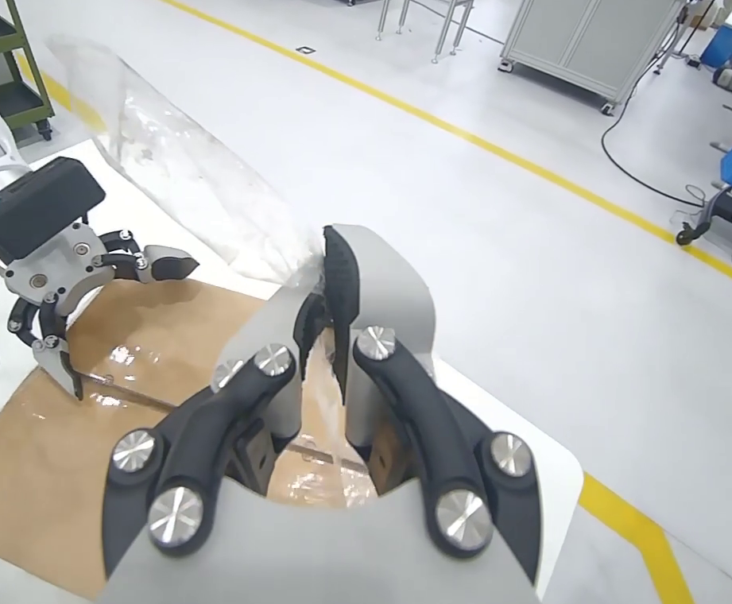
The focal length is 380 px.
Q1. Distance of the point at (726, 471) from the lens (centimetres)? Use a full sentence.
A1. From where the picture was taken, the point at (726, 471) is about 125 cm away.

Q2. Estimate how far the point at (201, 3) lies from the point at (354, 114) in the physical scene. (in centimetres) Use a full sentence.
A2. The direct distance between the point at (354, 114) and the point at (201, 3) works out to 192 cm.

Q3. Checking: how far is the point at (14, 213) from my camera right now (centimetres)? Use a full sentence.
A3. Along the camera's viewing axis, the point at (14, 213) is 19 cm out.

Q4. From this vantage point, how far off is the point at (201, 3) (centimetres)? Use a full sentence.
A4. The point at (201, 3) is at a depth of 266 cm.

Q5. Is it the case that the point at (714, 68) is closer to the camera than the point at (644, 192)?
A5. Nope.

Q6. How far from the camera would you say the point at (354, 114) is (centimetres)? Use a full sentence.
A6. The range from the camera to the point at (354, 114) is 205 cm.

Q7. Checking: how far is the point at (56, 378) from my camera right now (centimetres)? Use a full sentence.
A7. The point at (56, 378) has a depth from the camera of 27 cm.

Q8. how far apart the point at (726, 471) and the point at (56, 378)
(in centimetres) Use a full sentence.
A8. Measured point to point, the point at (726, 471) and the point at (56, 378) are 175 cm apart.

